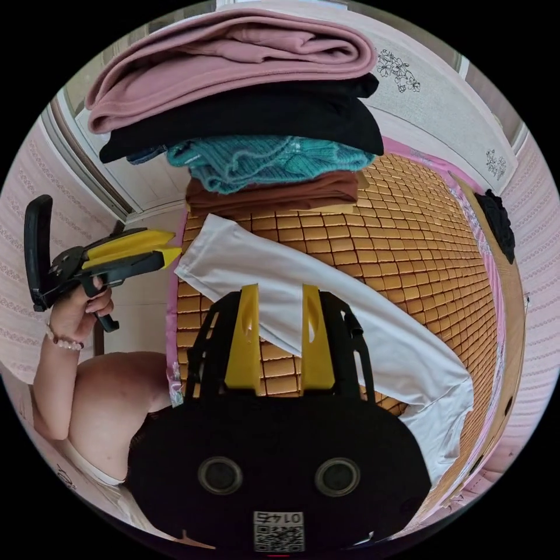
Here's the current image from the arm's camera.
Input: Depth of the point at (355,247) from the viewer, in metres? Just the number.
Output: 0.225
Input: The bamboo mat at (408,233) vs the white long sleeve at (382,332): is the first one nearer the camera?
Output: nope
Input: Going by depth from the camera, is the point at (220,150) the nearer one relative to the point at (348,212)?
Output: yep
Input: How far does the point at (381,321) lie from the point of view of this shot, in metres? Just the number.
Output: 0.191
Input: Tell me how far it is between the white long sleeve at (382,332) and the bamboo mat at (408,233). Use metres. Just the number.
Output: 0.200
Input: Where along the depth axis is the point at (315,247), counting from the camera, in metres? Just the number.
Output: 0.224
